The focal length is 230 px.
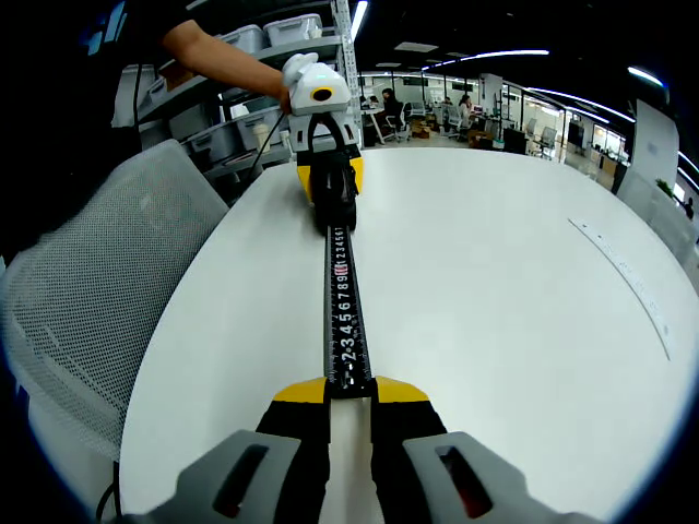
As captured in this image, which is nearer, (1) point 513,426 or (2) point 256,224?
(1) point 513,426

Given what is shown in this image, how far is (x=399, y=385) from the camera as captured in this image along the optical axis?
9.1 centimetres

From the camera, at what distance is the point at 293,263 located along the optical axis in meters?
0.23

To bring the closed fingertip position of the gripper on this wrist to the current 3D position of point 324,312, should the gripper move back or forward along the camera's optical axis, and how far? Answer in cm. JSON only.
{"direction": "forward", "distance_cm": 4.7}

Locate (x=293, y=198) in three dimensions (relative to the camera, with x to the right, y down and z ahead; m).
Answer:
(-0.101, -0.120, 0.364)

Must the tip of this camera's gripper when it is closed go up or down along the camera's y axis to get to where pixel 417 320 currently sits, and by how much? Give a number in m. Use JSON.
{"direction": "up", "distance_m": 0.025}

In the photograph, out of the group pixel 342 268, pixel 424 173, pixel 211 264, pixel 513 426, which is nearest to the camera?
pixel 513 426

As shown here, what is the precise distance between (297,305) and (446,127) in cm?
565.3

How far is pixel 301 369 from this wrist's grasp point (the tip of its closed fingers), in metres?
0.04

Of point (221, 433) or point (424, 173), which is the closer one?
point (221, 433)

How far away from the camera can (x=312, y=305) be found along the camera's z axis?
0.18 m

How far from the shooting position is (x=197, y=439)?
0.316 ft

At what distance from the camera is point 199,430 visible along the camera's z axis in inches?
4.01

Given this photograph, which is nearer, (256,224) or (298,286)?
(298,286)

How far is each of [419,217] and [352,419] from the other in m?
0.23

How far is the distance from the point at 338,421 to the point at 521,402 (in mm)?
116

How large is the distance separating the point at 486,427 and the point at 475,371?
0.04 meters

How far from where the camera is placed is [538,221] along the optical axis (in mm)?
250

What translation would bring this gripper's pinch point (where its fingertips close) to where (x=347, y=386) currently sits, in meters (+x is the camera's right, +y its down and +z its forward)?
(-0.007, 0.003, -0.009)

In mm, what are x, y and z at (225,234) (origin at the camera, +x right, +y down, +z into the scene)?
(-189, -53, 301)

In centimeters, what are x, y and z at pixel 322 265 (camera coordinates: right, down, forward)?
(-3.0, -0.4, 22.0)

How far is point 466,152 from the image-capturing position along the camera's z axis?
55.6 centimetres

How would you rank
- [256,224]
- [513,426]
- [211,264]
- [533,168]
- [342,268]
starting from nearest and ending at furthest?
[513,426]
[342,268]
[211,264]
[256,224]
[533,168]

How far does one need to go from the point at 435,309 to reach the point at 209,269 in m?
0.25

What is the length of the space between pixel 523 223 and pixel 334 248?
0.838 feet

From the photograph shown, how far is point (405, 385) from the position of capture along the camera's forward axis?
9.0cm

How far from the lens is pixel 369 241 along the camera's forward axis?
0.24 m
